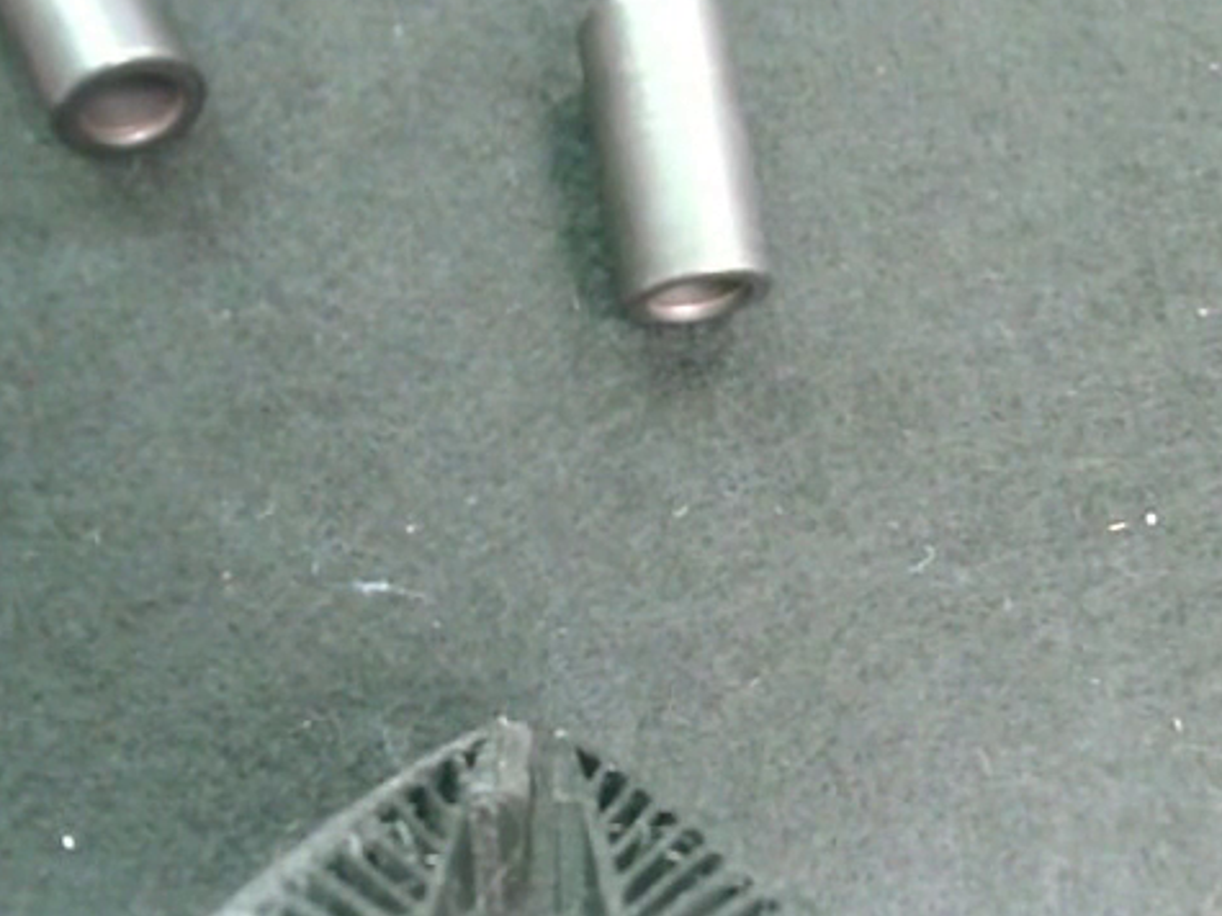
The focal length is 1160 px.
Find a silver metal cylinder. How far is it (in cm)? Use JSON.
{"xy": [677, 171], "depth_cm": 13.4}
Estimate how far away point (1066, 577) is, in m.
0.145
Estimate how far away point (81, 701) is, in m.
0.140
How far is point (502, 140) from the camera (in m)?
0.150
